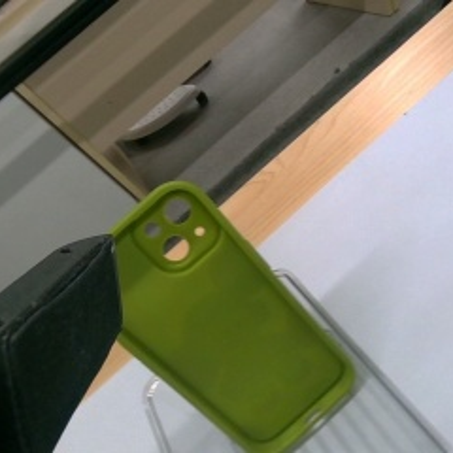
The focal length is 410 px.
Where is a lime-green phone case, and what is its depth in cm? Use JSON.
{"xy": [219, 331], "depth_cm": 21.2}
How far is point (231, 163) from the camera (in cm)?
151.6
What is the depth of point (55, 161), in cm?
121.1
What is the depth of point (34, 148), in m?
1.166
